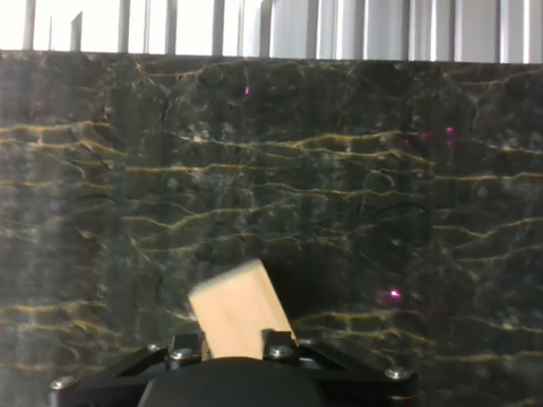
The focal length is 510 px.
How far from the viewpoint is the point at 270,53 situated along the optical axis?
438 millimetres

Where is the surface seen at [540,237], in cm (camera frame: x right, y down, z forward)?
(22.6, 2.9, 44.7)

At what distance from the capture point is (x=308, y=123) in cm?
43.7

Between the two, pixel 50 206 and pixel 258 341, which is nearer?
pixel 258 341

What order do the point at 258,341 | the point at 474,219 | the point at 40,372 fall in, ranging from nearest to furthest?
1. the point at 258,341
2. the point at 40,372
3. the point at 474,219

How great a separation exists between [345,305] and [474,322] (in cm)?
10.8

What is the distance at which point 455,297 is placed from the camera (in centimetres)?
44.0

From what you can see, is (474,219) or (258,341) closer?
(258,341)

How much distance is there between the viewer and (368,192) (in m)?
0.438

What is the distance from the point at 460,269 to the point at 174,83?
28.8 centimetres

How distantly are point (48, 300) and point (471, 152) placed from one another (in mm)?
376

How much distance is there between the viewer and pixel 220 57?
434 millimetres

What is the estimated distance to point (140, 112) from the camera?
1.400ft

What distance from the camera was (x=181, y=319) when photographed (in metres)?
0.423

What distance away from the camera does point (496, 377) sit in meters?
0.439

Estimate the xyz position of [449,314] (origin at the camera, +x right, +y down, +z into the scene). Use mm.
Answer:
(148, 93, 439)

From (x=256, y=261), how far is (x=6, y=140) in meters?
0.233

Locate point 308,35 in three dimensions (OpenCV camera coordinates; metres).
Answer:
(0.031, -0.144, 0.442)

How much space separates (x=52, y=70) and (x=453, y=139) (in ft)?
1.130

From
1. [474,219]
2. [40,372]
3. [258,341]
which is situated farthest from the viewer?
[474,219]

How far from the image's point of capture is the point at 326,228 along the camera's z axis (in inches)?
17.10

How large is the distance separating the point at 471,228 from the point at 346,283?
115mm
